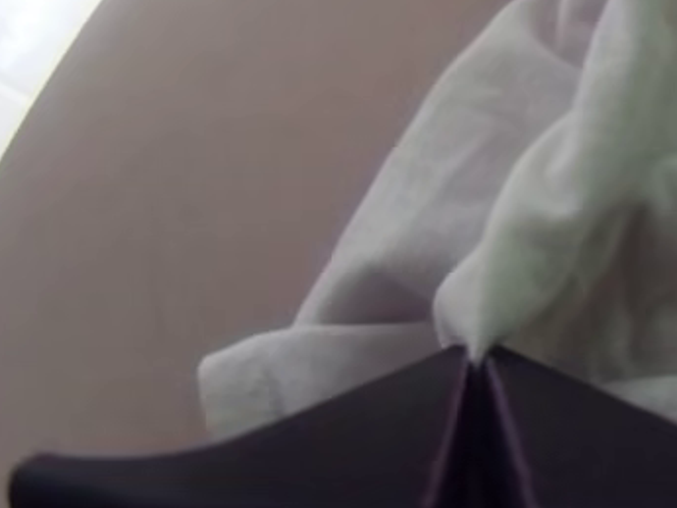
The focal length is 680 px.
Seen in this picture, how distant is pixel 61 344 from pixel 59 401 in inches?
0.98

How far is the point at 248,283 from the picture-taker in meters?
0.223

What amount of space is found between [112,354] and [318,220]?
10.6 cm

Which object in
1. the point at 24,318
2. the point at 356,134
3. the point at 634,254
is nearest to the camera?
the point at 634,254

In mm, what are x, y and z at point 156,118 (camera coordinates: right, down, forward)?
(-81, -57, 285)

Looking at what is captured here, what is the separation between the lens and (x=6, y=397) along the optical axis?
0.296m

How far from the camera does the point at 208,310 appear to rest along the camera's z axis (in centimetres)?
23.0

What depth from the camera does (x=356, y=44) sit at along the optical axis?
22.9 centimetres

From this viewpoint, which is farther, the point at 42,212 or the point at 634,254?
the point at 42,212

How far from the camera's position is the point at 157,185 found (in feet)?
0.881

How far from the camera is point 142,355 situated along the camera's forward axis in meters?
0.244

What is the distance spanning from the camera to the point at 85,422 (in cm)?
25.5

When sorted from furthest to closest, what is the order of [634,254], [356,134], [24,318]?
[24,318]
[356,134]
[634,254]

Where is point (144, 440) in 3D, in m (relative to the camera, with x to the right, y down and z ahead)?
(-0.072, 0.067, 0.232)

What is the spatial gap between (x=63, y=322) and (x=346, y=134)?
15.7 cm

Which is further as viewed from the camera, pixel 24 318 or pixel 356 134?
pixel 24 318

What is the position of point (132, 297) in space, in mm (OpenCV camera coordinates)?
(-81, 18, 258)

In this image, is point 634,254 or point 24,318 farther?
point 24,318

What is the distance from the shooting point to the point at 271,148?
9.30 inches

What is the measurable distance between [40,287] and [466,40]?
22.5 cm

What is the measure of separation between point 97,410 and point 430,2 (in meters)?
0.197

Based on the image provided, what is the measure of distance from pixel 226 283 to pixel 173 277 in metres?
0.028

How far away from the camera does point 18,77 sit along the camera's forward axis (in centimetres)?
48.3
